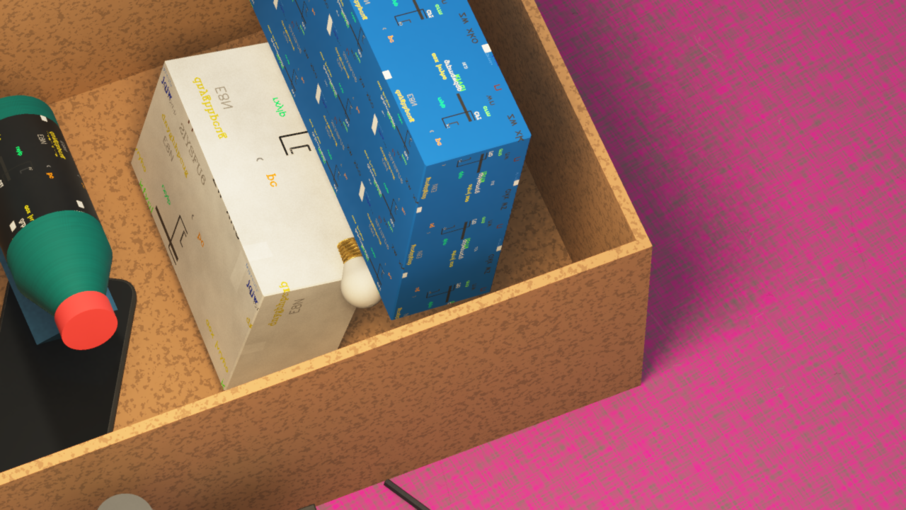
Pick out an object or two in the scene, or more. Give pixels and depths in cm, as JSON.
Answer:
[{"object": "box", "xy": [244, 212], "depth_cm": 186.8}, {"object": "bulb", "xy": [357, 277], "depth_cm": 184.6}]

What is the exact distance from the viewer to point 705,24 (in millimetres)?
2051

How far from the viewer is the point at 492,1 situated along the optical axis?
193.7 centimetres

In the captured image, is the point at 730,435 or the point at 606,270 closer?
the point at 606,270

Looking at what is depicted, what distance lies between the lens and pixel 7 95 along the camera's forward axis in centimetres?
200.2

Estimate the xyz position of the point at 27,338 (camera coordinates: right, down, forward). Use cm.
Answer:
(-23.8, 4.7, 195.1)

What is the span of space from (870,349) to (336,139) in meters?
0.336

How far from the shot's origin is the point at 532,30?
6.106 feet

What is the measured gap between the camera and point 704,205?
199.6cm

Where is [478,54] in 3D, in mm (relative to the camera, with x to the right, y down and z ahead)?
(13, -100, 1743)

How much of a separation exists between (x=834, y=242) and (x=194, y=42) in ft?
1.276

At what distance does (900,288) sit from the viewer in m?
1.970

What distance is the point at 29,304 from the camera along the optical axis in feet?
6.314

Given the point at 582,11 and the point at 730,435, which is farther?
the point at 582,11

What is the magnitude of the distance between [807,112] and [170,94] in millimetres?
378

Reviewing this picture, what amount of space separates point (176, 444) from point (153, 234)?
0.787ft

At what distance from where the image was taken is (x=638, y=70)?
2037 millimetres
